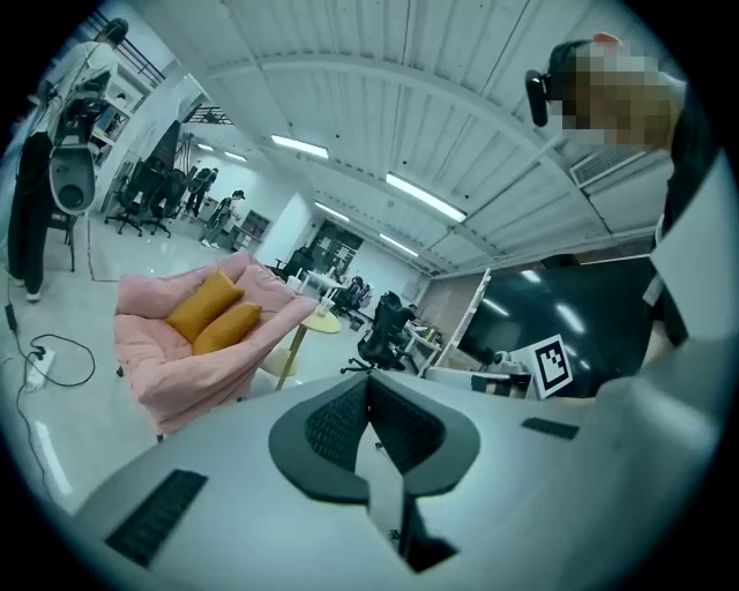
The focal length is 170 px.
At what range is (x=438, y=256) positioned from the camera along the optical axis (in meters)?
4.917

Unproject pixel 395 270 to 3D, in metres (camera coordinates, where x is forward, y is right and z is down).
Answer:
(5.002, 0.819, -0.582)

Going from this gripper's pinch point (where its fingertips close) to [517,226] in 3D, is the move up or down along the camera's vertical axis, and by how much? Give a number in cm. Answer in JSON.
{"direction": "up", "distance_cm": 100.4}

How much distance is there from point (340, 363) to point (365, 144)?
3.253 meters

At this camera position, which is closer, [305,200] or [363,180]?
[363,180]

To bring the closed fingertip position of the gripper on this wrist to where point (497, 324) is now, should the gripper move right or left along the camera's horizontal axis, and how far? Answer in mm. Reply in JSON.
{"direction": "right", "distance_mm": 911}

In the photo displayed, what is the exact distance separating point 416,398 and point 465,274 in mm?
4625

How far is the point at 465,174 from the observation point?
1.832 metres

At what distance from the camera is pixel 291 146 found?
2.263 metres

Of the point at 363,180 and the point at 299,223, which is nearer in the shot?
the point at 363,180

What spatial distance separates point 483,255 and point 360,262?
3196mm

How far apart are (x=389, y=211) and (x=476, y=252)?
7.483 ft

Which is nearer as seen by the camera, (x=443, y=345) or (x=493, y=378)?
(x=493, y=378)

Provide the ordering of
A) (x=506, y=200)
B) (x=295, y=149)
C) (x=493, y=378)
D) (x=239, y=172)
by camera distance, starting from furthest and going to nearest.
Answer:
1. (x=239, y=172)
2. (x=295, y=149)
3. (x=506, y=200)
4. (x=493, y=378)

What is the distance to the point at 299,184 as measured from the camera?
441.8cm

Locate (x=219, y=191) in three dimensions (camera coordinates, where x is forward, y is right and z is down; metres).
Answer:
(3.601, -4.133, -2.800)

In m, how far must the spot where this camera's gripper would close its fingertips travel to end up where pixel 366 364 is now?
2.505

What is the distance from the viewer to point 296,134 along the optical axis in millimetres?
2491

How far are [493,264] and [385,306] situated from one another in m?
2.435

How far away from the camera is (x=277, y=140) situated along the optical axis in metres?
2.205

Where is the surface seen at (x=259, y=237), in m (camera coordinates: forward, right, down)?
(4.313, -3.031, -1.500)

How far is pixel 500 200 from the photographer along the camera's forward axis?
1.837m

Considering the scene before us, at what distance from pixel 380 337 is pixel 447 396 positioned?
1.936 meters

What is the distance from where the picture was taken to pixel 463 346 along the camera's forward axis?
4.181 feet

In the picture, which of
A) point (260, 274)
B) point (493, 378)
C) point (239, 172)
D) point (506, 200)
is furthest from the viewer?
point (239, 172)

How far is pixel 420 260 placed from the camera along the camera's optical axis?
497.2cm

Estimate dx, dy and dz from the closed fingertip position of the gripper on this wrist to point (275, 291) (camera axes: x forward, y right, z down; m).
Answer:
(0.689, -0.461, -0.049)
